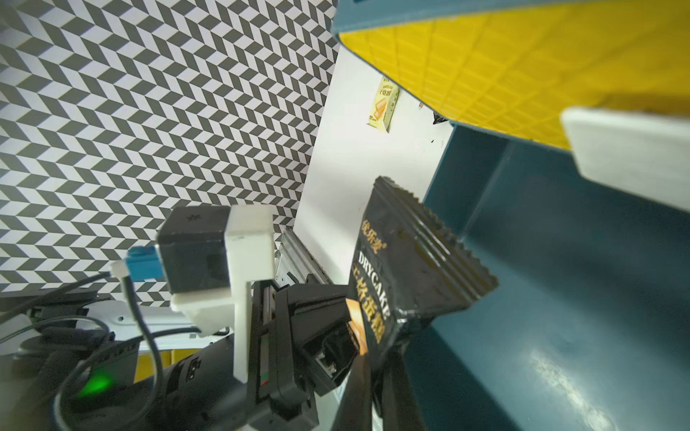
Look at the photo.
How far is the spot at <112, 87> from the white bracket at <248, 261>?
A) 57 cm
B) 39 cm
A
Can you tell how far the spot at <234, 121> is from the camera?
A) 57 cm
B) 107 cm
A
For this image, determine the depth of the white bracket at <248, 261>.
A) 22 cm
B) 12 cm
B
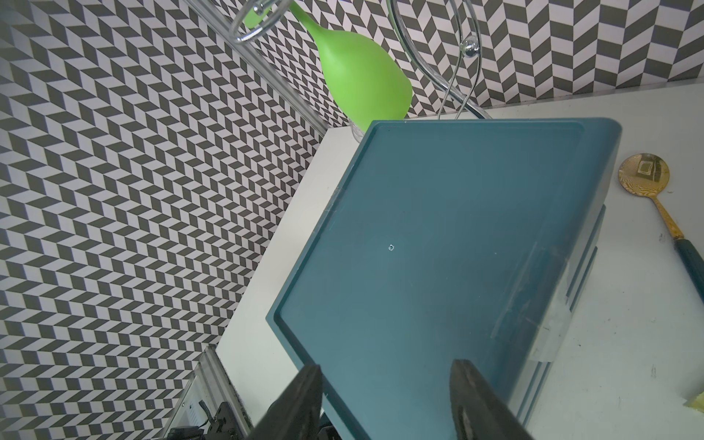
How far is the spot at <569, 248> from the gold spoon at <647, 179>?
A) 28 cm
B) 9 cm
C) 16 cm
A
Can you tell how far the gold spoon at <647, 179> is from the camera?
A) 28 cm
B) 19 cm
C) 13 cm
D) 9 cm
A
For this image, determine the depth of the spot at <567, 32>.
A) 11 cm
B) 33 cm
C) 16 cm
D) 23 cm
B
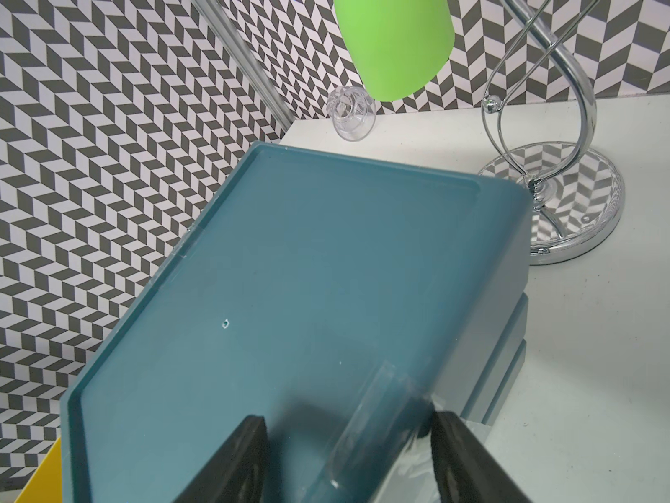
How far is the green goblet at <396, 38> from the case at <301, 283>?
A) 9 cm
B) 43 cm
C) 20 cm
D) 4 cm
C
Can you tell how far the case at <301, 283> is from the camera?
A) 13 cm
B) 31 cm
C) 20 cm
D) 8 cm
A
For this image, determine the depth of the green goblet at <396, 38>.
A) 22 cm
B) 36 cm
A
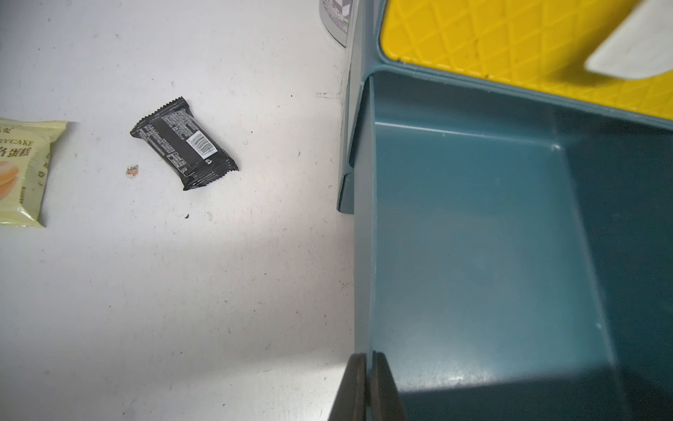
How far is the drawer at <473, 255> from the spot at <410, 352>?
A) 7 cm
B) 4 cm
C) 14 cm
A
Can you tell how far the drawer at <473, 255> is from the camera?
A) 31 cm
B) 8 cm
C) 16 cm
C
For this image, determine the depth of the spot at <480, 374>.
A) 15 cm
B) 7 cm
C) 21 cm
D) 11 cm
A
